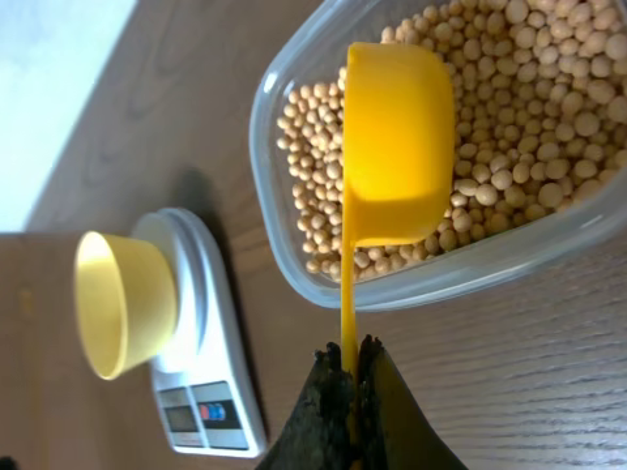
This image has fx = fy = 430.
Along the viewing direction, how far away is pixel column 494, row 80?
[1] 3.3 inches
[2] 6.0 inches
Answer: [2]
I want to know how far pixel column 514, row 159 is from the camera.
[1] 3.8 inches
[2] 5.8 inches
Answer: [2]
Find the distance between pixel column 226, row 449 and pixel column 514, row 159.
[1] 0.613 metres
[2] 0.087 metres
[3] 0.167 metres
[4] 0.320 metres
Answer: [4]
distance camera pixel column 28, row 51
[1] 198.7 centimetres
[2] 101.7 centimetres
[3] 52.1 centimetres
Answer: [3]
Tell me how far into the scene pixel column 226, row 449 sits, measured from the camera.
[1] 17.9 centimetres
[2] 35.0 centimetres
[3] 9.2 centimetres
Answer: [2]
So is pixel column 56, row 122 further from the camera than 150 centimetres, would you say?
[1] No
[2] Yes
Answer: [1]
